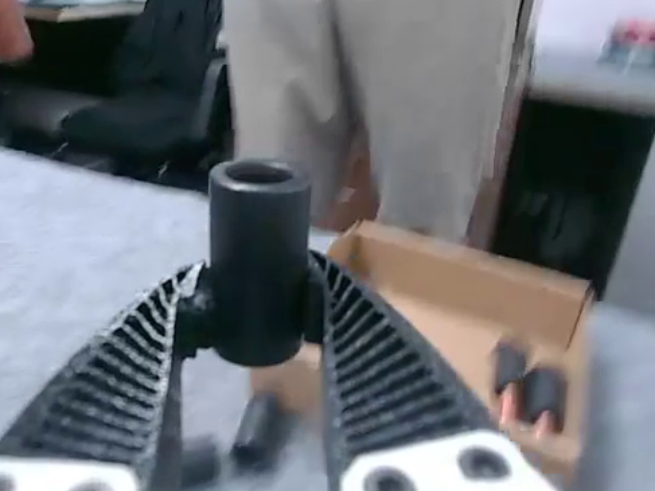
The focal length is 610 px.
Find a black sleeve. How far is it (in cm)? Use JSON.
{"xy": [258, 261], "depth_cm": 11.1}
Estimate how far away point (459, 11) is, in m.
0.557
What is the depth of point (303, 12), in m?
0.598
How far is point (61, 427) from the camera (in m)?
0.084
